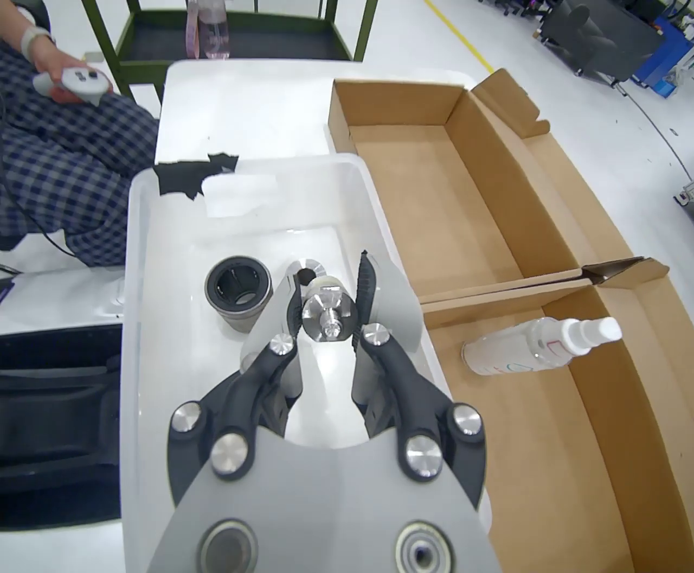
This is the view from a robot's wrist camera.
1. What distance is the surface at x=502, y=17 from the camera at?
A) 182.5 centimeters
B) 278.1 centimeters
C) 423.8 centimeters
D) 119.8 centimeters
B
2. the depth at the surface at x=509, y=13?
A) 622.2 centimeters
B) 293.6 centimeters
B
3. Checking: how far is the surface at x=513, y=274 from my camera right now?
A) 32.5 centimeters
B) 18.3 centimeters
A
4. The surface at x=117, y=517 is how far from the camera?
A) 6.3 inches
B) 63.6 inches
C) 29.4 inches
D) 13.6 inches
D
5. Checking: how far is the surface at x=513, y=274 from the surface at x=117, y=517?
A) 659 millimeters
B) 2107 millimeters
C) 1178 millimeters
A
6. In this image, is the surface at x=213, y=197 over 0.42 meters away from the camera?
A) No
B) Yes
A
